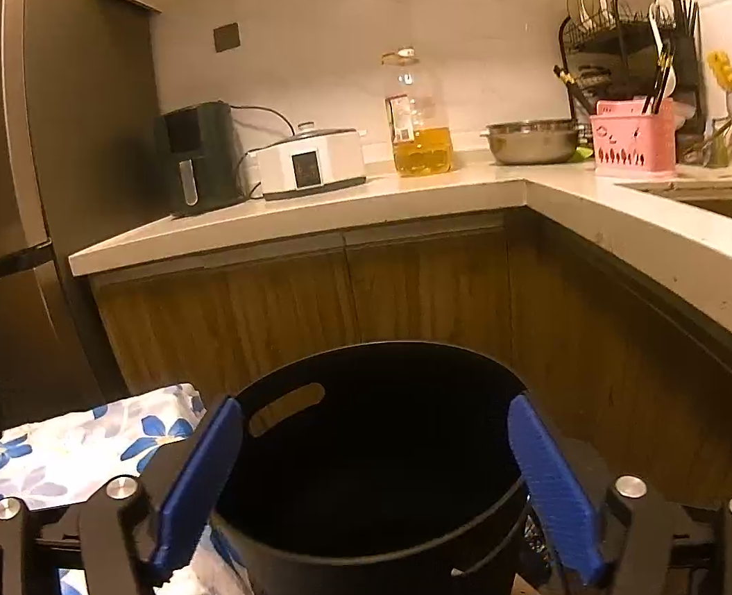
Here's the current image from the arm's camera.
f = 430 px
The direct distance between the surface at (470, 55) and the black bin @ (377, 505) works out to 122.1 centimeters.
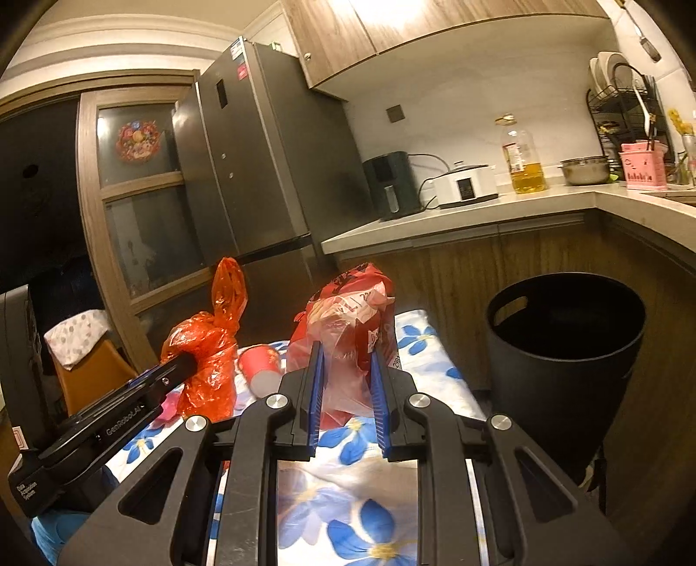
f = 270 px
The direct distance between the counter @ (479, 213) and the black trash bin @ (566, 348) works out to 50.1 centimeters.
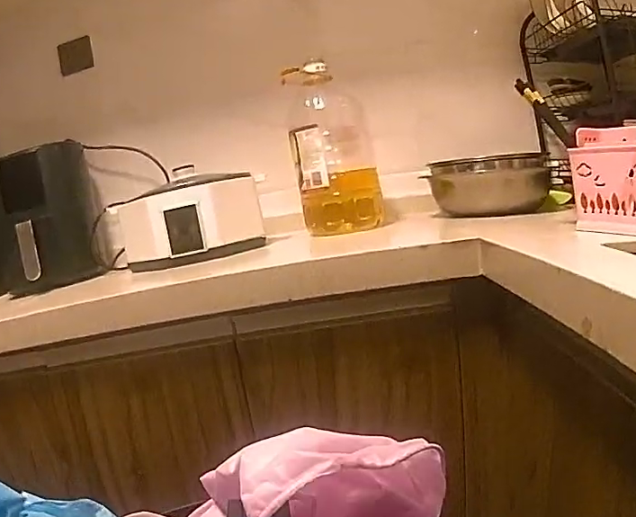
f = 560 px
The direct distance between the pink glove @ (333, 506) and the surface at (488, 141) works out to 123.7 centimeters.
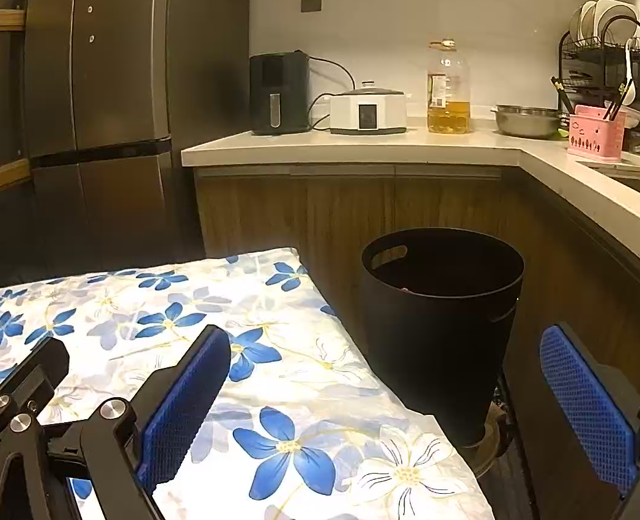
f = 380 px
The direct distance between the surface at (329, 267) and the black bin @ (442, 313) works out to 74.1 centimeters.
